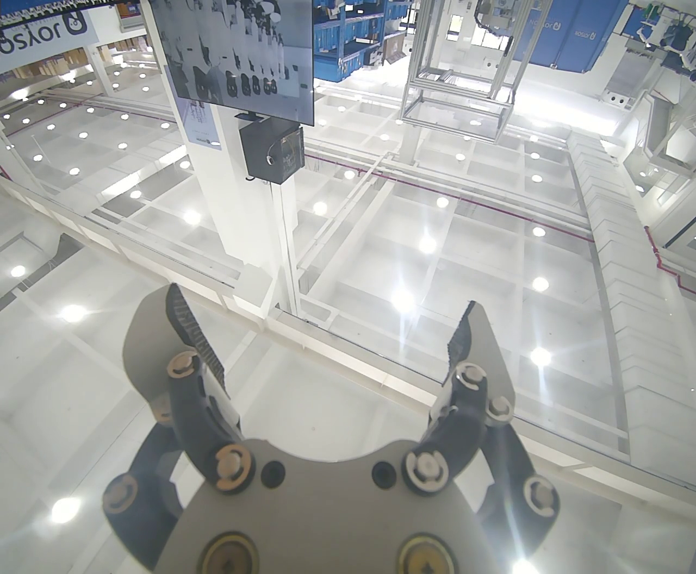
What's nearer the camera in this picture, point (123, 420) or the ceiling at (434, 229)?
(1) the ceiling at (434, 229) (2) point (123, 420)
2
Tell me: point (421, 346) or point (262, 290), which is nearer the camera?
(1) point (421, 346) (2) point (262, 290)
2
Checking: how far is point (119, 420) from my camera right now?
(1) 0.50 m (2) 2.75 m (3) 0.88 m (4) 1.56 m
2
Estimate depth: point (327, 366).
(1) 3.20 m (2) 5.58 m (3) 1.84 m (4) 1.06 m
1
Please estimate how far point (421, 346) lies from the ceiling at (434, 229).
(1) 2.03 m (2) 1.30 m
1
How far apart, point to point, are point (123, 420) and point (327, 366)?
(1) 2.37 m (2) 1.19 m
1
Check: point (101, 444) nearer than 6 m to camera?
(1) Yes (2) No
1
